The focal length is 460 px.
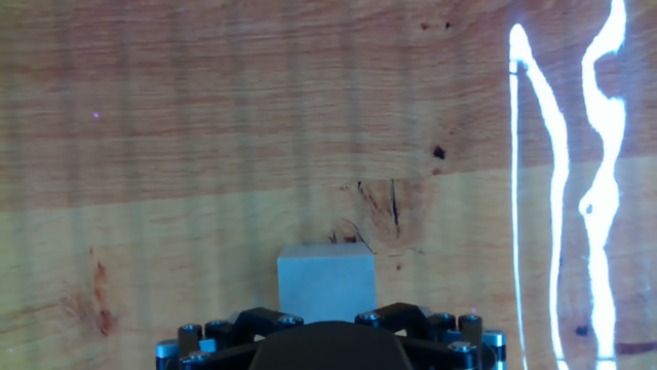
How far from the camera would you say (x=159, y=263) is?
33.1cm

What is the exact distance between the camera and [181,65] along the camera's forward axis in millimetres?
330

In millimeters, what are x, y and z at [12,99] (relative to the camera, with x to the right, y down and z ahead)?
(-225, -65, 326)

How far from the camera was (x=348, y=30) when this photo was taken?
0.334 m

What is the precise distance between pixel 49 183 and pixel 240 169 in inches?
5.27

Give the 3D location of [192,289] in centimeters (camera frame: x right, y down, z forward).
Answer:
(-10.0, 7.0, 33.2)

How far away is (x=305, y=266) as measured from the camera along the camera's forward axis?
0.274 meters

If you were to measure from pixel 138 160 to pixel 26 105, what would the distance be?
87 millimetres

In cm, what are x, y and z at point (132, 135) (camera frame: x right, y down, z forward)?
(-14.2, -4.0, 33.0)

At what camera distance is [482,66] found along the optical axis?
338 millimetres

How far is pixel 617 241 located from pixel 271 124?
26.7cm

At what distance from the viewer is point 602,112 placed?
340 millimetres

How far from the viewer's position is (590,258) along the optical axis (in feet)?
1.121

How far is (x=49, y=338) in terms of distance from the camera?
0.329 metres

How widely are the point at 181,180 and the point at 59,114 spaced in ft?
0.316

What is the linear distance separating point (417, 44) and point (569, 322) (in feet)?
0.759

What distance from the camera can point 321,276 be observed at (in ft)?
0.901

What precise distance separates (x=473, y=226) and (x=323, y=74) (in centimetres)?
15.5
